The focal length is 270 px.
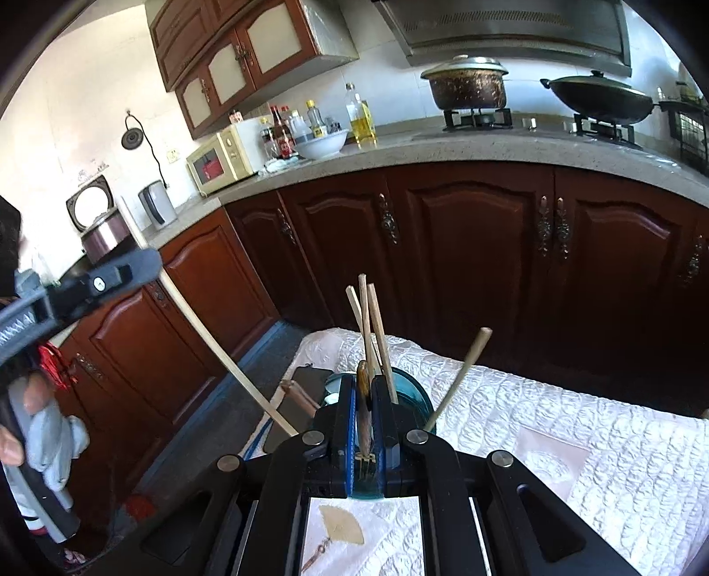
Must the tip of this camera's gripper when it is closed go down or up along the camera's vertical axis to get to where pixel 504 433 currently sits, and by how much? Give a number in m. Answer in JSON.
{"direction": "down", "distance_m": 0.105}

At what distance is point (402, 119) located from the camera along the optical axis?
0.917 m

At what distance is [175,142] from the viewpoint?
108.4 cm

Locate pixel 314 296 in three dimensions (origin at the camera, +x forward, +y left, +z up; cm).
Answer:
(109.9, 17.0, 7.1)

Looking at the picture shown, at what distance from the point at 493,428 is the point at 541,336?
51.5 cm

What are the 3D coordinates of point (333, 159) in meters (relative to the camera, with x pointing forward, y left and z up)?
(0.614, 0.061, 0.393)

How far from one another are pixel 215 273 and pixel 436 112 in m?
1.129

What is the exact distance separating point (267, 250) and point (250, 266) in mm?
184

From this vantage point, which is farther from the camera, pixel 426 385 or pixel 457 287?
pixel 457 287

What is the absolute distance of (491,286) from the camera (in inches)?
25.55

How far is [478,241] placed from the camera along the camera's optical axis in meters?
0.586

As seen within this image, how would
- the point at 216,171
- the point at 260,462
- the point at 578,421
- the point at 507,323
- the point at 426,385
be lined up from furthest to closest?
the point at 216,171
the point at 507,323
the point at 426,385
the point at 578,421
the point at 260,462

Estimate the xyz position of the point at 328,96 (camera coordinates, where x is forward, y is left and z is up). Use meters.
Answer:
(0.962, 0.131, 1.000)

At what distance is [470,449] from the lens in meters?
0.283

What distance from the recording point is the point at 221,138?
0.957 metres

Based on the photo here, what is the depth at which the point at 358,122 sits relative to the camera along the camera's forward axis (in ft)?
2.718

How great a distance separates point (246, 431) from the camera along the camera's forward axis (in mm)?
1019

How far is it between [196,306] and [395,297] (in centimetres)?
80.9

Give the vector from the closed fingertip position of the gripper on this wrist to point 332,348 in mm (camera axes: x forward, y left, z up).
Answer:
(309, 40, -18)

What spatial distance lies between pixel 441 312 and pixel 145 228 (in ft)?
4.925

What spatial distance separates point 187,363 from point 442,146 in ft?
3.951

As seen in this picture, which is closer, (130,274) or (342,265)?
(130,274)

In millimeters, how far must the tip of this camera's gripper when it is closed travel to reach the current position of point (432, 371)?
234

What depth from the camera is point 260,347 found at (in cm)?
136.0

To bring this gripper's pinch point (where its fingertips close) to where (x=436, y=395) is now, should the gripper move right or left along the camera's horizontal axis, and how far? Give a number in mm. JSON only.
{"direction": "right", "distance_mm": 100}

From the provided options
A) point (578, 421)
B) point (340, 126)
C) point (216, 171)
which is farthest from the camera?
point (216, 171)

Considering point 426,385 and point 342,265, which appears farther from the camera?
point 342,265
